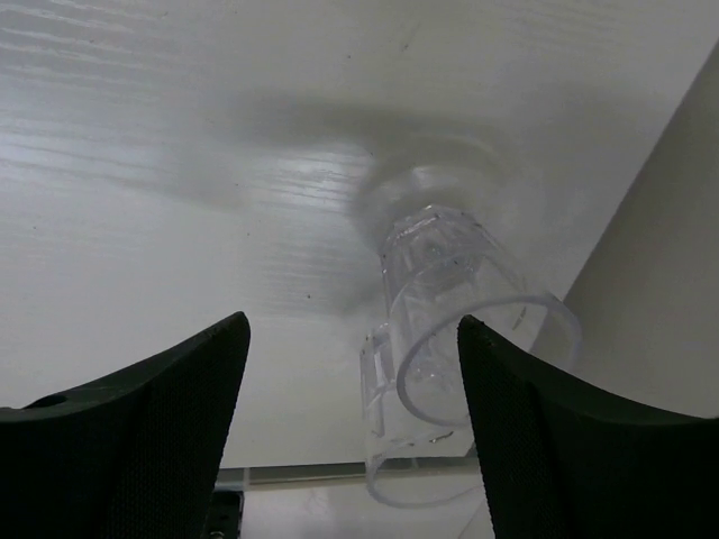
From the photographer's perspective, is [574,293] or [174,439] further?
[574,293]

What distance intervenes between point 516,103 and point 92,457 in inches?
6.70

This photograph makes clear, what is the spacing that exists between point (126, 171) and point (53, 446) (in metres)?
0.126

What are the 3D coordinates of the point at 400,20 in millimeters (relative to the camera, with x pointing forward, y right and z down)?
(146, 10, -82)

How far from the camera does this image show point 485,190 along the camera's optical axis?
19.0cm

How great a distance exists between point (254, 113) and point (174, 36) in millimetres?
33

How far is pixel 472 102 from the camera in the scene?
16.6cm

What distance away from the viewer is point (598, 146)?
0.615ft

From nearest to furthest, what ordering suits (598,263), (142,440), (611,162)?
1. (142,440)
2. (611,162)
3. (598,263)

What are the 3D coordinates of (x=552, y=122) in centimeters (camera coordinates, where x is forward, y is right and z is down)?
(17.7, 7.4, -5.8)

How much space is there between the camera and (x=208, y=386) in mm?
112

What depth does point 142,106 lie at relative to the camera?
0.147 meters

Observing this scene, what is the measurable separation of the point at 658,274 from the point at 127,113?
0.228 m

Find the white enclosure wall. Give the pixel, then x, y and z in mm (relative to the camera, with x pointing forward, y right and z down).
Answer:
[674,281], at (195, 137, 7)

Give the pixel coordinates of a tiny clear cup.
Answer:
[449,337]

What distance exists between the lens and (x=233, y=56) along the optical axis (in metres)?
0.143

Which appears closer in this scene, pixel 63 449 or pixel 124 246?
pixel 63 449

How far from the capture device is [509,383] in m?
0.093

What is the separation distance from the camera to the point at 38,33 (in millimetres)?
130
